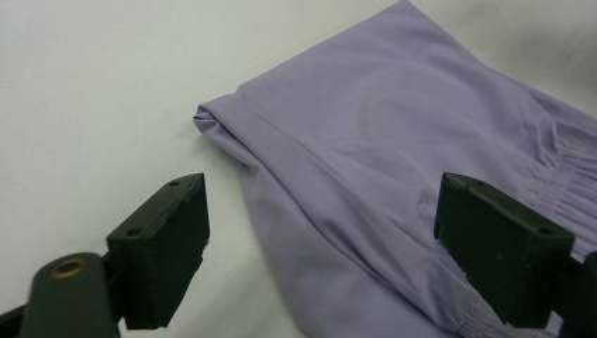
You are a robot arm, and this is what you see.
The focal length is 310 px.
How far is the surface at 348,188 from me, looking through this camera (m)? Tell me briefly.
The depth at the surface at 348,188 is 0.149 meters.
What's the camera depth reading for the surface at 504,27 (m)? Use a full sentence.
The distance between the lens and the surface at 504,27 is 0.299 meters.
Work out which of the surface at 269,52 and the surface at 182,154 is closer to the camera. Use a full sentence.
Of the surface at 269,52 and the surface at 182,154, the shallower in depth is the surface at 182,154.
Work out how far the surface at 413,228 is from the camera's viewpoint. Give it in m. Use a full sentence.
The camera sees the surface at 413,228 at a depth of 0.145 meters.
Out of the surface at 235,197 and the surface at 406,258, which is closer in? Use a full sentence.
Between the surface at 235,197 and the surface at 406,258, the one more in the foreground is the surface at 406,258.
